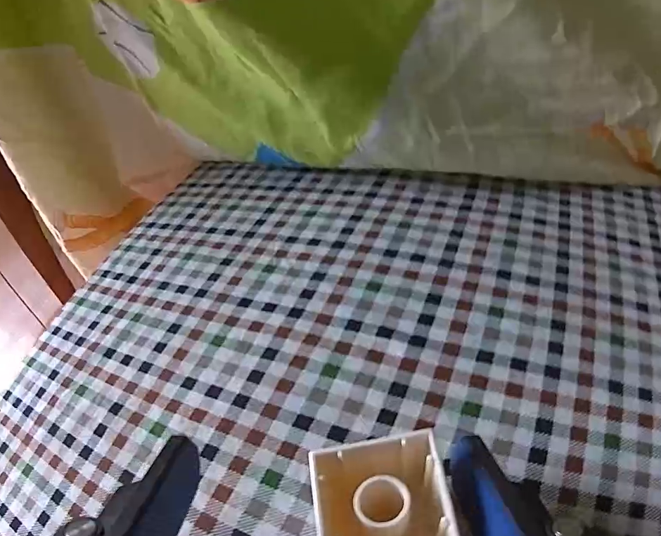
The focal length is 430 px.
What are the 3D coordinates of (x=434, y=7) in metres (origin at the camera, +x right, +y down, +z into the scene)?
(0.052, -0.134, 0.185)

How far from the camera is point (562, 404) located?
13.6cm

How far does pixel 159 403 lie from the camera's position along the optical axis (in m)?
0.166

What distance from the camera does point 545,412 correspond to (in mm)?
135

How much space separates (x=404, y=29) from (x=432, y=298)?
139mm

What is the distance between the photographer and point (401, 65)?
21.0 cm

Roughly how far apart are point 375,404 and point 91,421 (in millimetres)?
127

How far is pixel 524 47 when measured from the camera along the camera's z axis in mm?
184

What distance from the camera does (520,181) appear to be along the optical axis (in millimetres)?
243

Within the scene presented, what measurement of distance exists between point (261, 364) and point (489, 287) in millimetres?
106

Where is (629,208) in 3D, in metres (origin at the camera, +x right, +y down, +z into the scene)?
(0.177, -0.043, 0.211)

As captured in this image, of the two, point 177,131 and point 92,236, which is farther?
point 92,236

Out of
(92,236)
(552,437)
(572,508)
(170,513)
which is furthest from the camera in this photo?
(92,236)

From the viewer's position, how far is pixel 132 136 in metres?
0.317

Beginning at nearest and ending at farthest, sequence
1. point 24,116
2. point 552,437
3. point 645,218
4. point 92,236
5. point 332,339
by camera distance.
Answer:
point 552,437 → point 332,339 → point 645,218 → point 24,116 → point 92,236

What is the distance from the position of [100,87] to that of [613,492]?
392 millimetres

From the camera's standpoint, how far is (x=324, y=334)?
18.0cm

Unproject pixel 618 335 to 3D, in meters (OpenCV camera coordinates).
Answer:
(0.123, 0.024, 0.153)

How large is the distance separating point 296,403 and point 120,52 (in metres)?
0.255

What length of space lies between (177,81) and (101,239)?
187 mm

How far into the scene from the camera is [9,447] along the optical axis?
0.157 meters

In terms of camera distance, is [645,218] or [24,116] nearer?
[645,218]

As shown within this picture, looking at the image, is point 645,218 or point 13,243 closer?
point 645,218
